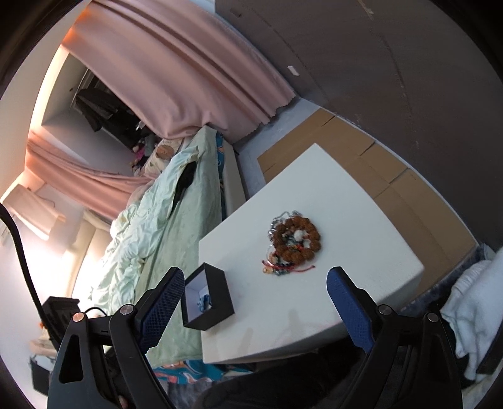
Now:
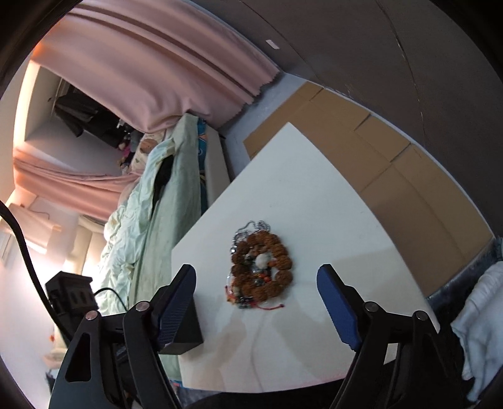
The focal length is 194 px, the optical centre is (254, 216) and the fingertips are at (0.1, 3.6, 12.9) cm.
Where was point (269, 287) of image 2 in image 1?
[305, 252]
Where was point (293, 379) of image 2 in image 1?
[324, 323]
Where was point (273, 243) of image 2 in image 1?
[306, 223]
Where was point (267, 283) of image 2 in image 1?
[302, 250]
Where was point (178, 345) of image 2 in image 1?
[203, 322]
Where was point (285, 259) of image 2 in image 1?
[316, 233]
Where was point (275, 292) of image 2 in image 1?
[310, 256]
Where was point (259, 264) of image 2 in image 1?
[296, 237]
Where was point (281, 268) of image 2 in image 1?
[313, 238]
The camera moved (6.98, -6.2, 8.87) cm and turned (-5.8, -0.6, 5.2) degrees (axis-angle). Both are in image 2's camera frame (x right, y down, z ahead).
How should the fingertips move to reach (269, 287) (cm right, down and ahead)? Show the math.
Same point in image 1: (305, 252)
Lens distortion: small
Without the rotation = (305, 252) rotated by (5.8, 0.6, -5.2) degrees = (309, 227)
Shift in y = 227 − 287 = -60 px
Pixels from centre = 227 − 216 = 11 px
Depth = (focal length × move down − pixels from centre × move ahead) / shift = (194 × (-6.2) − 11 × 8.87) / (-60) = (-1202.8 − 97.57) / (-60) = -1300.37 / (-60) = 21.7 cm
Right of the camera ≈ 1.8 cm
Down from the camera ≈ 8.3 cm
From the fingertips = (right, down, depth) − fingertips = (1.8, 8.3, 21.7) − (0.1, 3.6, 12.9) = (1.7, 4.7, 8.8) cm
Between the fingers? no
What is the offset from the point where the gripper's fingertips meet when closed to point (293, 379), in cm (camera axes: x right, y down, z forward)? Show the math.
Same point in image 1: (324, 323)
Lens distortion: too large to triangulate
Depth by eye ≈ 15.0 cm
Right of the camera ≈ 4.2 cm
Down from the camera ≈ 17.5 cm
From the fingertips = (right, down, depth) − fingertips = (4.2, 17.5, 15.0) − (0.1, 3.6, 12.9) = (4.1, 13.9, 2.1) cm
Between the fingers? no
